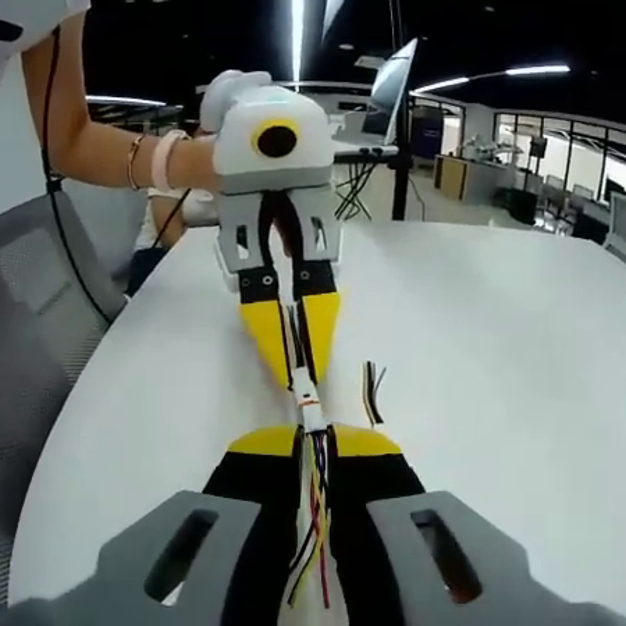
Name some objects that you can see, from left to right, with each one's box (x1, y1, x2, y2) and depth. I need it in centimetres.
bracelet: [152, 129, 189, 192]; 23.0 cm
computer monitor: [362, 39, 417, 145]; 50.7 cm
gray mesh chair: [523, 174, 545, 199]; 381.0 cm
computer monitor: [529, 136, 547, 159]; 299.4 cm

